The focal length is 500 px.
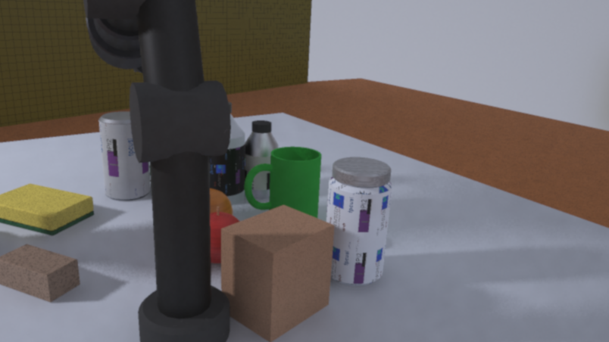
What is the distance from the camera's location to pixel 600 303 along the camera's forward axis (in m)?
0.533

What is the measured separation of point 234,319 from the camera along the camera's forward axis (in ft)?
1.556

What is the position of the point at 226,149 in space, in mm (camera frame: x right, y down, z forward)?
(-61, -17, 384)

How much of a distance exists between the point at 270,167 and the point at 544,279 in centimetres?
35.7

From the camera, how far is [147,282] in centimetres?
52.7

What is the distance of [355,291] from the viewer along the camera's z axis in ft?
1.742

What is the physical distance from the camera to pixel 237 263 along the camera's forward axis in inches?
17.76

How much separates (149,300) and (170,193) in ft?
0.389

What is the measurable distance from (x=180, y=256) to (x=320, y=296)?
0.517ft

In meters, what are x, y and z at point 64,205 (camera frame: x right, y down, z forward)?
(-0.311, 0.045, 0.638)

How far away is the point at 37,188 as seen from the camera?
687 millimetres

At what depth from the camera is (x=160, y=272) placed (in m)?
0.406

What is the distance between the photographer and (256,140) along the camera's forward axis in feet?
2.428

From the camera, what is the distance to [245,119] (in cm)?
126.6

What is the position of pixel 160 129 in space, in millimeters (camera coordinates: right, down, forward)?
(-102, -30, 349)

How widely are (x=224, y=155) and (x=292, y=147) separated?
0.098m

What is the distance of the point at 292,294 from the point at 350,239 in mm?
98

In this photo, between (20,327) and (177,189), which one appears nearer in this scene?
(177,189)

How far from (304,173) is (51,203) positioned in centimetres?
33.2
